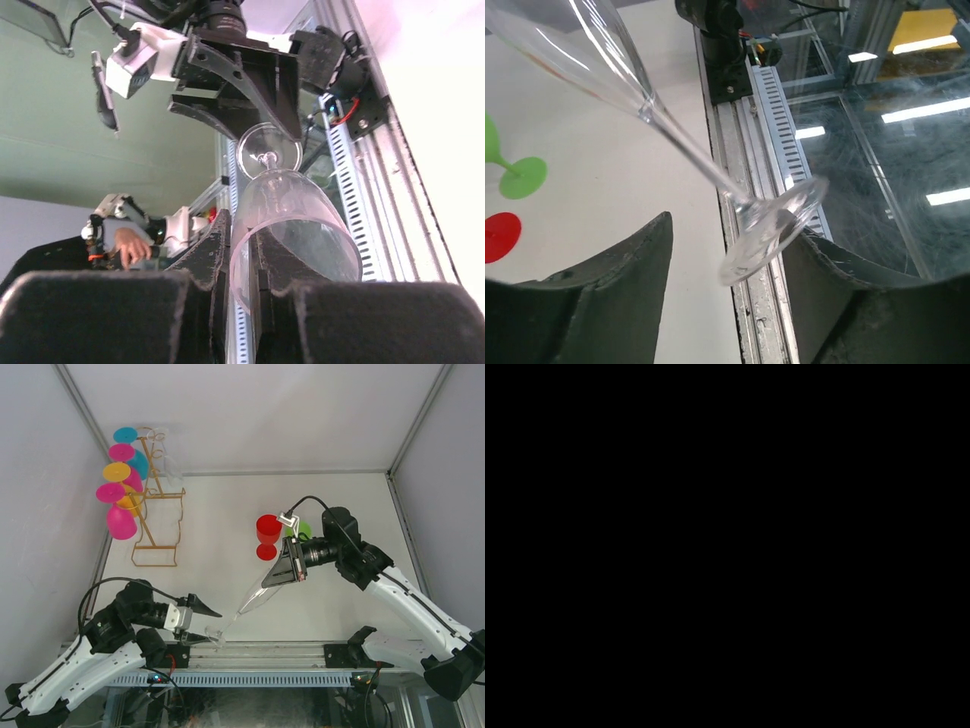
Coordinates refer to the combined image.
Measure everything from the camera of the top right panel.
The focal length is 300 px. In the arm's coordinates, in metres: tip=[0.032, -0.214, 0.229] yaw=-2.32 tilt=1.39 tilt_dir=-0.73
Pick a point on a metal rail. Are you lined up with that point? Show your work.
Metal rail: pixel (746, 151)
Spot straight below the gripper: (750, 291)
Error right in the picture ≈ 0.002 m
Error up in the picture ≈ 0.193 m
Picture right, in the arm's axes = (cos(yaw), sin(yaw)) = (cos(-2.32), sin(-2.32)) = (-0.681, -0.732)
Picture up, in the arm's axes = (-sin(yaw), cos(yaw)) = (0.732, -0.681)
Move = error right × picture right + error up × picture up = 0.002 × (-0.681, -0.732) + 0.193 × (0.732, -0.681) = (0.140, -0.133) m
Target = tip + move = (0.032, -0.214) + (0.140, -0.133) = (0.172, -0.347) m
Length of the move = √(0.140² + (-0.133)²) = 0.193 m
Lined up (within 0.02 m)? 0.193 ≥ 0.02, so no
